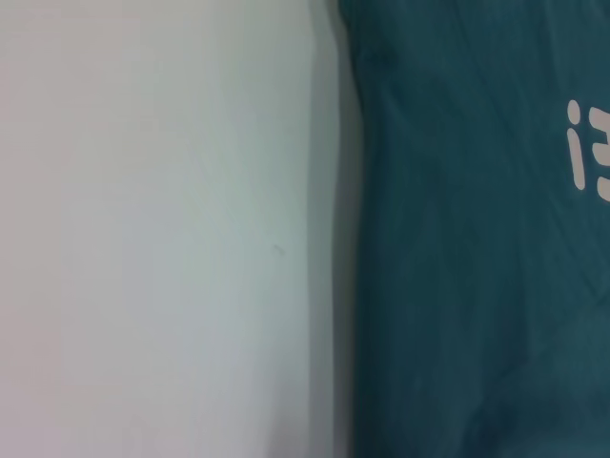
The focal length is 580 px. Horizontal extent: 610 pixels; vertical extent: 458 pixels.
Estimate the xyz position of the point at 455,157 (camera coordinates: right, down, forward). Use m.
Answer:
(0.069, -0.033, 0.256)

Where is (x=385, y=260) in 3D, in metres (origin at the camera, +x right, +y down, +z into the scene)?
(0.033, 0.011, 0.221)

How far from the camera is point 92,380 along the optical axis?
0.165 meters

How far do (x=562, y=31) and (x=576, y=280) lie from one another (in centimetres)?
14.6

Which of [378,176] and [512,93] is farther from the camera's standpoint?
[512,93]

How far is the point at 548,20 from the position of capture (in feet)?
1.070

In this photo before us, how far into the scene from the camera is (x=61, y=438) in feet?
0.517

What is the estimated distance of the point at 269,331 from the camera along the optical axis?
0.649ft

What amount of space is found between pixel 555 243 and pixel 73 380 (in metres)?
0.223

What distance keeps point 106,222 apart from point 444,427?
0.466 ft

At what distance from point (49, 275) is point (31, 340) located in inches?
0.72

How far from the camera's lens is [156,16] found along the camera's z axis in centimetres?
20.4

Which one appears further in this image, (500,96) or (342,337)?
(500,96)

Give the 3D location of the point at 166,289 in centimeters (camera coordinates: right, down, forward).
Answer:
(-4.2, 1.8, 18.3)

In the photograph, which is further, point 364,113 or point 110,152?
point 364,113

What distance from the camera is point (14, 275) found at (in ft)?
0.528

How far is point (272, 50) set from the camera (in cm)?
22.6

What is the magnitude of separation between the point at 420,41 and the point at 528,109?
77mm

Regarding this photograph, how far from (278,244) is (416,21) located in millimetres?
126

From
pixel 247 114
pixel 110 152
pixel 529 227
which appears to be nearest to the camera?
pixel 110 152

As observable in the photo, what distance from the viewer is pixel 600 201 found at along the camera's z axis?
0.315 metres

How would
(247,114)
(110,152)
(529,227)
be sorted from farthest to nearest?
(529,227), (247,114), (110,152)

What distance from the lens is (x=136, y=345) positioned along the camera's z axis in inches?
6.85
